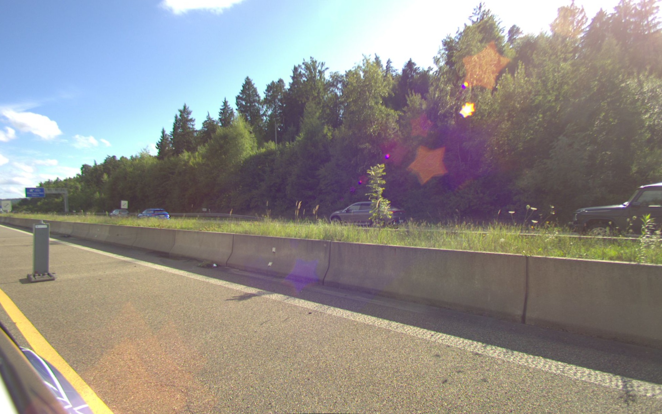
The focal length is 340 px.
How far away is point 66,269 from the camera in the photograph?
9.11 meters

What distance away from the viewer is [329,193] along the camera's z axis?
37.1 metres

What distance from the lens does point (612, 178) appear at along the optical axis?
2180cm

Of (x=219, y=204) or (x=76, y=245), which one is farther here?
(x=219, y=204)

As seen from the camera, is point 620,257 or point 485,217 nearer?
point 620,257

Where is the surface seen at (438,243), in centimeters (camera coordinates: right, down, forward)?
(190, 61, 578)

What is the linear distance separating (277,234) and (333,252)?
211 centimetres

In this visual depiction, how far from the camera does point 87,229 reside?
61.9 feet

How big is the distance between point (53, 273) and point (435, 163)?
2761 centimetres

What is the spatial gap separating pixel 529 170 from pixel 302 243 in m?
22.8

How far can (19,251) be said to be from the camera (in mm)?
13692

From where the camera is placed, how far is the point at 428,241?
20.6 ft

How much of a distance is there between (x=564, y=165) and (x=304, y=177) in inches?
973

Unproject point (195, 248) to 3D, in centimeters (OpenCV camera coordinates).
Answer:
(-399, 127, 1052)

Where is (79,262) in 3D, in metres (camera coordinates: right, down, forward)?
(-7.37, 1.64, 10.31)

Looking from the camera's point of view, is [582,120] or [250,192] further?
[250,192]

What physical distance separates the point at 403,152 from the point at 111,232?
2192 cm

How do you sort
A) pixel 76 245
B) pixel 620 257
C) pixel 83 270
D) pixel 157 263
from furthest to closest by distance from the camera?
pixel 76 245 > pixel 157 263 > pixel 83 270 > pixel 620 257

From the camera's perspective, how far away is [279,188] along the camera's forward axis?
4318 cm

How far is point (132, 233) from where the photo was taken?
46.8ft

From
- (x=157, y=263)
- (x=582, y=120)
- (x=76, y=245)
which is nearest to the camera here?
(x=157, y=263)

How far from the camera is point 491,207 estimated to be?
25143mm

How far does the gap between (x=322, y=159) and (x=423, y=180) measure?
14137mm
